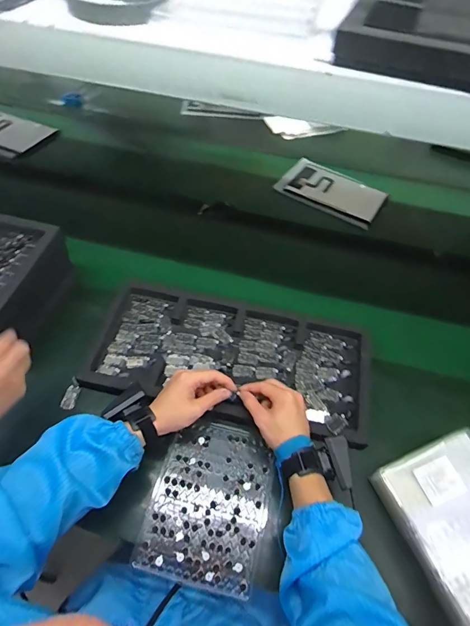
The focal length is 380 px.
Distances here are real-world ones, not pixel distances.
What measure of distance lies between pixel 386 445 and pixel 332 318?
251 millimetres

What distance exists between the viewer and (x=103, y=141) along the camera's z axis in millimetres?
1133

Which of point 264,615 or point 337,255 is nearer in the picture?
point 264,615

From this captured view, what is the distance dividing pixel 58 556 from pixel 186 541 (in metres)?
0.842

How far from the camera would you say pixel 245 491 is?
1.880ft

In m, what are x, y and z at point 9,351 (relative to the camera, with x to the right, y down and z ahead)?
(-0.309, 0.053, 0.519)

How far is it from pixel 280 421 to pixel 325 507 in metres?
0.120

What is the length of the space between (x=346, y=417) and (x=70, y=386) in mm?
470

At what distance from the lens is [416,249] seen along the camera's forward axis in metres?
0.892

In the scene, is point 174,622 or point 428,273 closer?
point 174,622

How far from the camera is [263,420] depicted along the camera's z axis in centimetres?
55.1

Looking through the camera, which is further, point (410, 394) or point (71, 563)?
point (71, 563)

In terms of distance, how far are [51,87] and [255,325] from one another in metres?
1.295

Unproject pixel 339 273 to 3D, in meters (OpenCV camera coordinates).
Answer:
(0.238, -0.091, 0.861)

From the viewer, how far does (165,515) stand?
0.548 meters

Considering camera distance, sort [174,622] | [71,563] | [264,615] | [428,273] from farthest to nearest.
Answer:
[71,563] → [428,273] → [264,615] → [174,622]

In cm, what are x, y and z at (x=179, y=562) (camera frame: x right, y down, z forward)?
(-7.6, 34.1, 51.8)

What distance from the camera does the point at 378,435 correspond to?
61.2 centimetres

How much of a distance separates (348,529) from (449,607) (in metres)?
0.176

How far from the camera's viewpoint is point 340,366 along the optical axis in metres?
0.687

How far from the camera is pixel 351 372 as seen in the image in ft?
2.232

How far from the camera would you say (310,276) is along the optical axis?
86.9 cm

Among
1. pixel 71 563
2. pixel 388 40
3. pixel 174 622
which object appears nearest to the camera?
pixel 388 40
